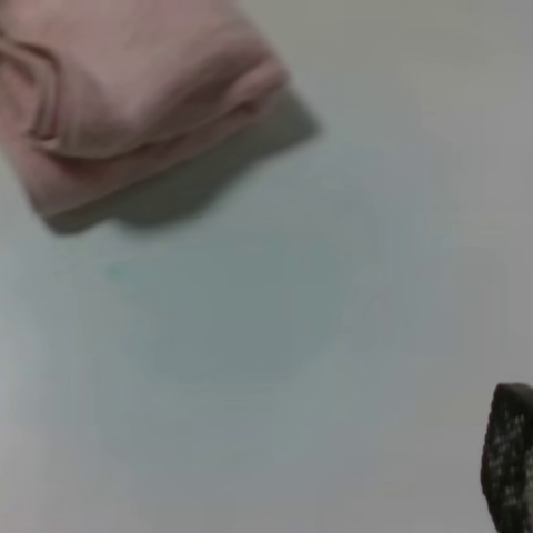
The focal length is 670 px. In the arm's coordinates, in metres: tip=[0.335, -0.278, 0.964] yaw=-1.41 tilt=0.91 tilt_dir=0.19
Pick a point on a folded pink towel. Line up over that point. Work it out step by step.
Folded pink towel: at (114, 100)
Going straight down, the gripper lands: below the picture
Offset right in the picture ≈ -0.059 m
Offset up in the picture ≈ 0.248 m
Picture right, in the arm's axes = (cos(yaw), sin(yaw)) = (cos(-1.41), sin(-1.41)) = (0.160, -0.987)
Picture up, in the arm's axes = (-sin(yaw), cos(yaw)) = (0.987, 0.160)
Move = offset right · picture right + offset up · picture up = -0.059 · (0.160, -0.987) + 0.248 · (0.987, 0.160) = (0.235, 0.098) m
New position = tip + move = (0.335, -0.278) + (0.235, 0.098) = (0.570, -0.180) m
Length of the move = √(0.235² + 0.098²) = 0.255 m
Already lined up (within 0.02 m)? 0.255 ≥ 0.02, so no
